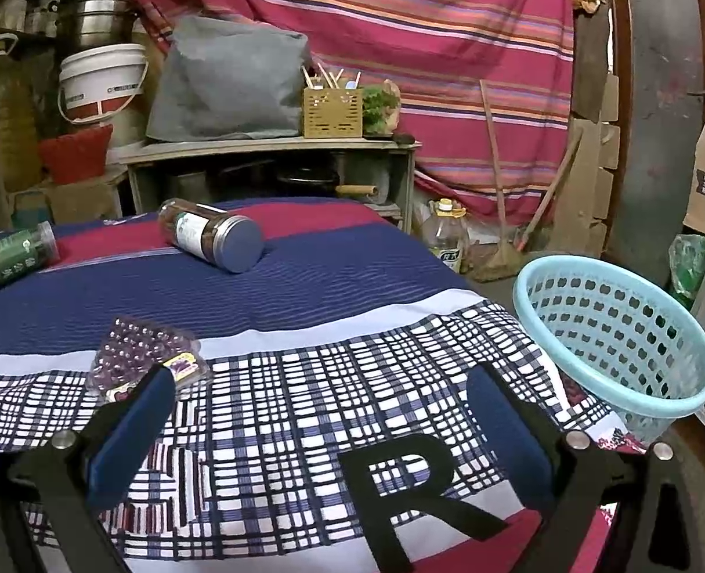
* **the point at x=271, y=42 depth from viewpoint (cm):** 74.6
* **far object the light blue basket seen at x=614, y=338 vs the point at x=126, y=27:** point at x=126, y=27
* **line length the point at x=271, y=42 to the light blue basket seen at x=614, y=338 (cm):** 95.9
* **the point at x=400, y=121 camera distance (cm):** 123.4
* **the point at x=195, y=233 → the point at x=232, y=371 length (cm):** 18.2
* **camera depth of the point at x=195, y=233 (cm):** 34.7
